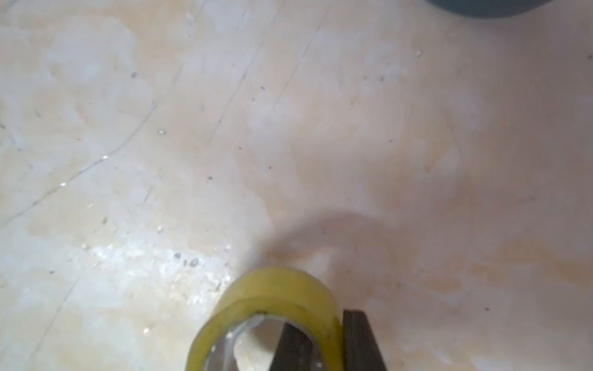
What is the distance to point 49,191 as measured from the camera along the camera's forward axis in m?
0.119

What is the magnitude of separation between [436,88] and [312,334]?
0.293ft

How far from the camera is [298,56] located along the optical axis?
0.367ft

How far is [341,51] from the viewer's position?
0.365 ft

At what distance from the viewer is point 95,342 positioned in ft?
0.409

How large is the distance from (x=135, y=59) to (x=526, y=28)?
0.472 ft

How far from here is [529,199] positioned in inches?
4.54

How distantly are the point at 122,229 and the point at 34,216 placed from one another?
0.031m

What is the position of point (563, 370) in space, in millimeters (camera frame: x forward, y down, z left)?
(122, 68, -107)

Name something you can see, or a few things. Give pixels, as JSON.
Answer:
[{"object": "transparent tape roll", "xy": [275, 287]}]

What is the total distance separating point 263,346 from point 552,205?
0.399 ft

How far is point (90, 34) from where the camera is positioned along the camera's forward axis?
113 millimetres

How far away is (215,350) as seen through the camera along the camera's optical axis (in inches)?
3.79

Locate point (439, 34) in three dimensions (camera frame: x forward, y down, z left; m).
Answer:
(0.110, -0.052, -0.053)

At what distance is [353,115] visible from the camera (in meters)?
0.114
